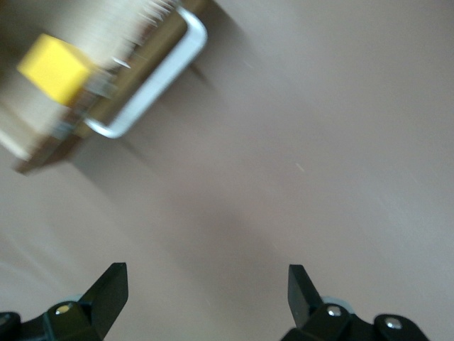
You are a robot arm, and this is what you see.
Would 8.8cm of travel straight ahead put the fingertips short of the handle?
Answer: yep
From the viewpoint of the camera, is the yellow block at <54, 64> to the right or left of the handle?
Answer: left
